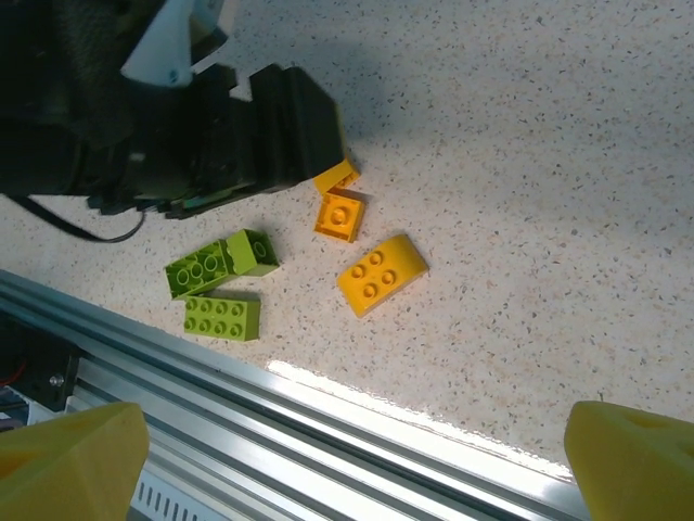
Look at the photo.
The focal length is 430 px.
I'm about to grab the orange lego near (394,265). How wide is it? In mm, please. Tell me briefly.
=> That'd be about 32 millimeters.
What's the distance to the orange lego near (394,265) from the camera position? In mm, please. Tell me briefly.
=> I'd estimate 292 millimeters.
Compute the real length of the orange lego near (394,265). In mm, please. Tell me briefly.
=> Probably 61 millimeters.
